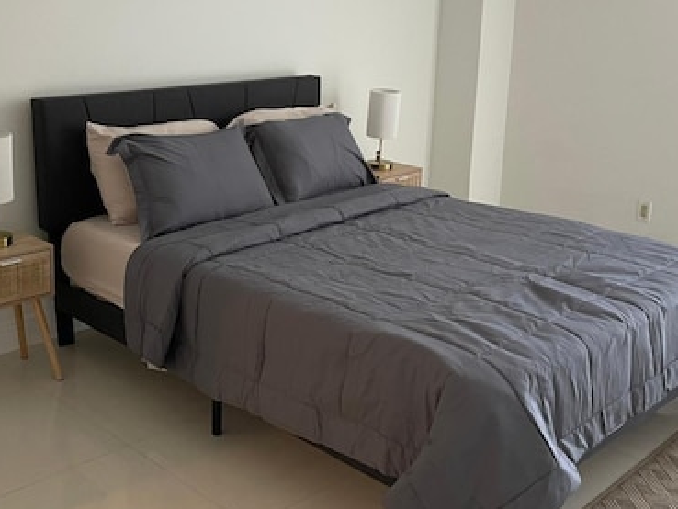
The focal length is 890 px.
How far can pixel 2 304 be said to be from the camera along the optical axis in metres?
3.26

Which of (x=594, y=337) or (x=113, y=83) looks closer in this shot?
(x=594, y=337)

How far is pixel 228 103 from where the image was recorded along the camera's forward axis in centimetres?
425

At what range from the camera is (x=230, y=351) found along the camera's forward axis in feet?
9.58

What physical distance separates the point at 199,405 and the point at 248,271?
68 cm

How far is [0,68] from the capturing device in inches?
136

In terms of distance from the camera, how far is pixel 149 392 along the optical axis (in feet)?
11.4

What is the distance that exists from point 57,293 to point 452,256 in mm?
1666

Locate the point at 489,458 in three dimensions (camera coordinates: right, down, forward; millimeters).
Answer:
(371, 505, 2300)

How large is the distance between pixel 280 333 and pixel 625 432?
1.33 meters

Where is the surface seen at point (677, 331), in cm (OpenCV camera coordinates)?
(110, 25, 305)

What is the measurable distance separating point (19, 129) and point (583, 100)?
3.42m

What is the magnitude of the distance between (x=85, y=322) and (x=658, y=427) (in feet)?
7.36

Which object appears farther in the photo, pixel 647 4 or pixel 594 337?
pixel 647 4

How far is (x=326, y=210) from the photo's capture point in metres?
3.69

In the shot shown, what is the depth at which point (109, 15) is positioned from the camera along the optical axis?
3.76 metres

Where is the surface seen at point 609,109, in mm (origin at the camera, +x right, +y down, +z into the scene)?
(1593, -866, 5388)

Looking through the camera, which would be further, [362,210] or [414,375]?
[362,210]

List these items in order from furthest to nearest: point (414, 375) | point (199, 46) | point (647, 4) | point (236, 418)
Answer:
point (647, 4) > point (199, 46) > point (236, 418) > point (414, 375)

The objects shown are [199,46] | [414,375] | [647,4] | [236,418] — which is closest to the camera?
[414,375]

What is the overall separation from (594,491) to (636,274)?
760 mm

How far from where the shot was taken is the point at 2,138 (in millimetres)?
3175

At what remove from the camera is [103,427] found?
126 inches
